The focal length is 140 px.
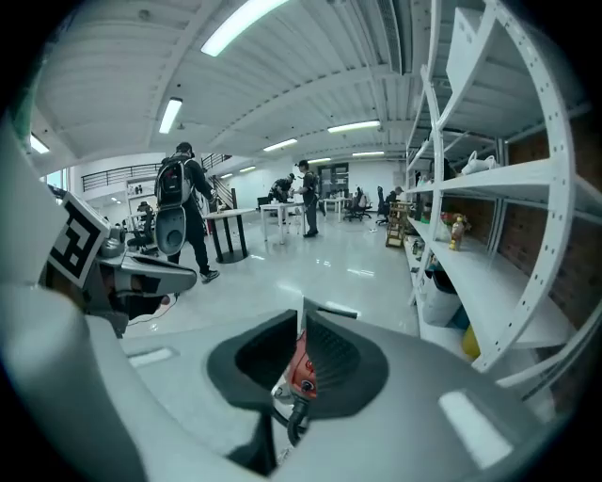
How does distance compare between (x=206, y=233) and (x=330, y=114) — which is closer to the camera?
(x=330, y=114)

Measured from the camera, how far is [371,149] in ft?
14.773

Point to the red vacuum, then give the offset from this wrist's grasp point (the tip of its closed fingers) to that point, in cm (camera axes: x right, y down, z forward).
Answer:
[302, 370], offset (0.6, 35.8, 24.8)

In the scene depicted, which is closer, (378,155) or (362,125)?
(362,125)

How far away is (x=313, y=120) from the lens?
2.995 meters

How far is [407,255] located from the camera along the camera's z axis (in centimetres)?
165.1

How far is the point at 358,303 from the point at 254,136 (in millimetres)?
4752

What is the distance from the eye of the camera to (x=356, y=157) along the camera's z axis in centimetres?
475.6

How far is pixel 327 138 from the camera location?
4184mm

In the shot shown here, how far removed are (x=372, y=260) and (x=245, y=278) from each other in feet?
5.796

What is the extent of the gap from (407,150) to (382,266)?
228.5 centimetres

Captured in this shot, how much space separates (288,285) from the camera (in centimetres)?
148.8

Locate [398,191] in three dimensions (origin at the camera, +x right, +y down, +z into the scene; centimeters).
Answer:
(283.5, -145.9, 359.6)

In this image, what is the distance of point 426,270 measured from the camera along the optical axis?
878 millimetres

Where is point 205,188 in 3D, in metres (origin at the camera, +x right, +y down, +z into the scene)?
(-1.084, -0.581, 1.344)

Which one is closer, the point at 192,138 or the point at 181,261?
the point at 181,261

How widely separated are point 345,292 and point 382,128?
3791 mm

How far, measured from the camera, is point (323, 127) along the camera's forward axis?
3.434 m
